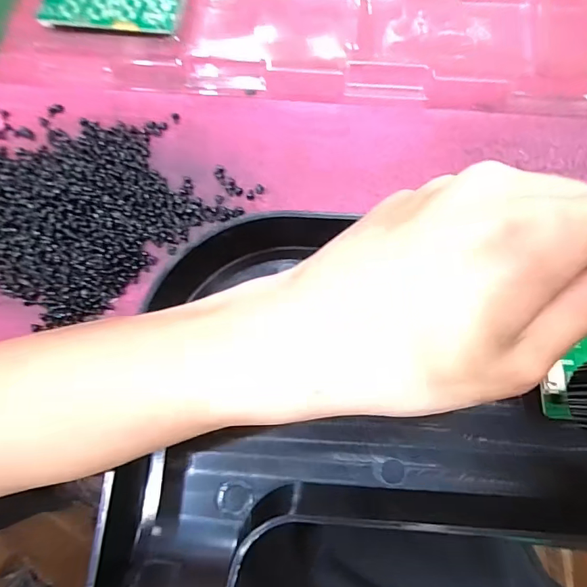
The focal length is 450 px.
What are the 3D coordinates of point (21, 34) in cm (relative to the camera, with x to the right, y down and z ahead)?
(-18.1, -17.2, 29.8)

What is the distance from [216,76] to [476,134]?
16.8 centimetres

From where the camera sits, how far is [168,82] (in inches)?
11.37

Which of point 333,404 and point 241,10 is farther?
point 241,10

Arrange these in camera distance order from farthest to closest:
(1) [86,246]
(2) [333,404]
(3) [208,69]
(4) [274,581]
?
(4) [274,581] → (3) [208,69] → (1) [86,246] → (2) [333,404]

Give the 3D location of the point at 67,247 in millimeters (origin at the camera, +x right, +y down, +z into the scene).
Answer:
(-126, -26, 254)

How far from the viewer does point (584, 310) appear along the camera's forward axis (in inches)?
5.50

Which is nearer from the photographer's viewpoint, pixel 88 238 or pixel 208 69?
pixel 88 238

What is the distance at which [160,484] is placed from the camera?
22.5 centimetres

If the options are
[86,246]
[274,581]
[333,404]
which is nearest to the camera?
[333,404]

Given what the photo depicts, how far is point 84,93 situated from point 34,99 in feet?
0.107

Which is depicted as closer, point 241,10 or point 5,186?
point 5,186

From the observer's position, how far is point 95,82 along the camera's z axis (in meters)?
0.291

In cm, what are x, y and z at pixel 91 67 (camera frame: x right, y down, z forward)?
(-13.1, -14.8, 29.2)

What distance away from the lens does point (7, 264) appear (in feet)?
0.848

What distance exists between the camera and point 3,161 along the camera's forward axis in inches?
10.88

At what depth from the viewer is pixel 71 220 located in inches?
10.02

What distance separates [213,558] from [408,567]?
218 mm

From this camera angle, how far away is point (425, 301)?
0.127 meters

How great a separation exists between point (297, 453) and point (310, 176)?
0.158 m

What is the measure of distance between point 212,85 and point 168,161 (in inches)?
2.34

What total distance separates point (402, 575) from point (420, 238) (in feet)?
1.086

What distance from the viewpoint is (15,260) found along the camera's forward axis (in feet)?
0.849
